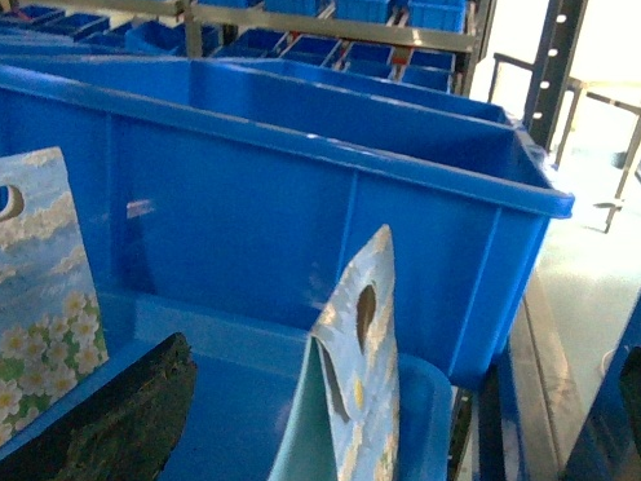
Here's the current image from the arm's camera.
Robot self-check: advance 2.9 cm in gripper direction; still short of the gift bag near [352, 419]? yes
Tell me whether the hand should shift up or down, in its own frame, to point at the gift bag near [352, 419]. Move down.
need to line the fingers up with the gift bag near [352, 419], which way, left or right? The gift bag near [352, 419]? left.
